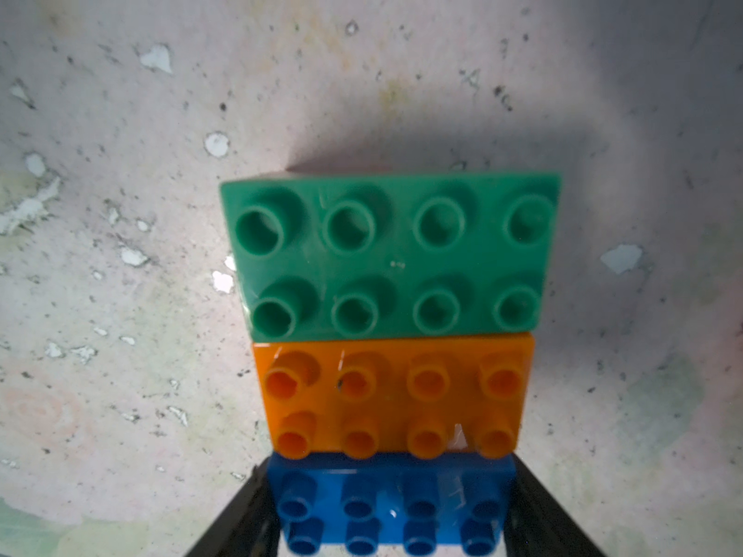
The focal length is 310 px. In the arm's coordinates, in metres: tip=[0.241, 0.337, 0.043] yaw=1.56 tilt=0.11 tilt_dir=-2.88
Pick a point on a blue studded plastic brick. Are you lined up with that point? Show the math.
Blue studded plastic brick: at (392, 497)
Spot straight below the gripper: (383, 465)
Error right in the image ≈ 0.003 m
Error up in the image ≈ 0.003 m
Image right, in the arm's axes = (cos(yaw), sin(yaw)) = (cos(1.56), sin(1.56)) = (0.011, 1.000)
Image up, in the arm's axes = (-sin(yaw), cos(yaw)) = (-1.000, 0.011)
Move = error right · image right + error up · image up = 0.003 · (0.011, 1.000) + 0.003 · (-1.000, 0.011) = (-0.003, 0.003) m
New position = tip + move = (0.241, 0.337) + (-0.003, 0.003) = (0.238, 0.340) m
Distance to move = √((-0.003)² + 0.003²) = 0.004 m
Lined up (within 0.02 m)? 0.004 < 0.02, so yes
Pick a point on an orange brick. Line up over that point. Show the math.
Orange brick: at (357, 399)
Spot straight below the gripper: (383, 465)
Error right in the image ≈ -0.005 m
Error up in the image ≈ 0.035 m
Image right, in the arm's axes = (cos(yaw), sin(yaw)) = (cos(1.56), sin(1.56)) = (0.011, 1.000)
Image up, in the arm's axes = (-sin(yaw), cos(yaw)) = (-1.000, 0.011)
Move = error right · image right + error up · image up = -0.005 · (0.011, 1.000) + 0.035 · (-1.000, 0.011) = (-0.035, -0.005) m
New position = tip + move = (0.241, 0.337) + (-0.035, -0.005) = (0.206, 0.332) m
Distance to move = √((-0.035)² + (-0.005)²) = 0.035 m
Lined up to begin with (within 0.02 m)? 0.035 ≥ 0.02, so no
